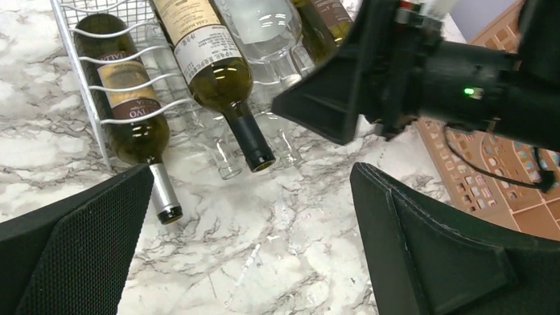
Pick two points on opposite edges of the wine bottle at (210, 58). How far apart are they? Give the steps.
True size ≈ 6.8 cm
Endpoints: (181, 73), (237, 45)
Size in pixels = √((237 - 181)² + (73 - 45)²) = 63 px
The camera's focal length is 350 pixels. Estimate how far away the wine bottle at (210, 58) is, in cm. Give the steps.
Distance from the camera = focal length · true size / size in pixels = 350 · 6.8 / 63 = 37.8 cm
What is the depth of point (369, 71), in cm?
22.2
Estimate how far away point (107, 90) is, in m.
0.384
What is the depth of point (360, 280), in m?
0.488
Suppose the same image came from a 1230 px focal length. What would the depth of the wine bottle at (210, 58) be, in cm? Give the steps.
Distance from the camera = focal length · true size / size in pixels = 1230 · 6.8 / 63 = 132.8 cm
